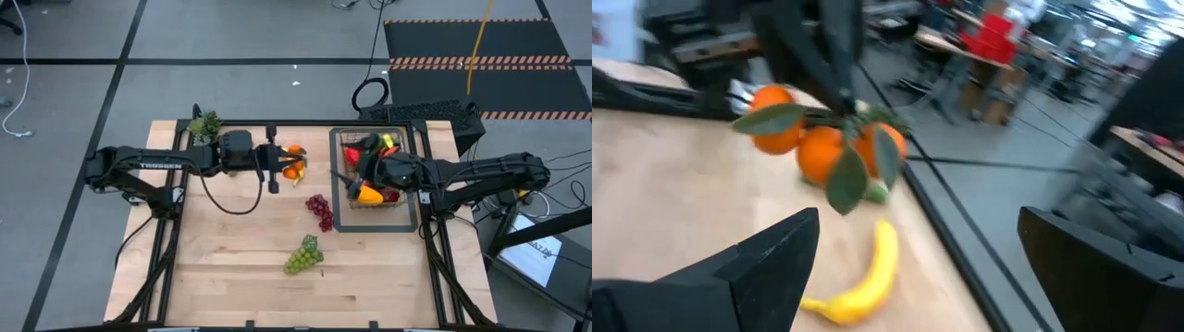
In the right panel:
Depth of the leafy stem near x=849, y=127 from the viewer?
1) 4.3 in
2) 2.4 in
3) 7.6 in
3
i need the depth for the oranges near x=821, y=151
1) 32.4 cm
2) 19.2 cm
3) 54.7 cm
2
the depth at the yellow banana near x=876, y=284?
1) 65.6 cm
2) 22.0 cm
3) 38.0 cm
3
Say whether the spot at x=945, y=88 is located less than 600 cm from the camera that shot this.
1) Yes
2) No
1
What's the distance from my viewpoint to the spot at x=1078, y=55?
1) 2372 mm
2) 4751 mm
2
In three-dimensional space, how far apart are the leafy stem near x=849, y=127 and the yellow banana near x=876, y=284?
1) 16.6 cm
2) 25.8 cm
2
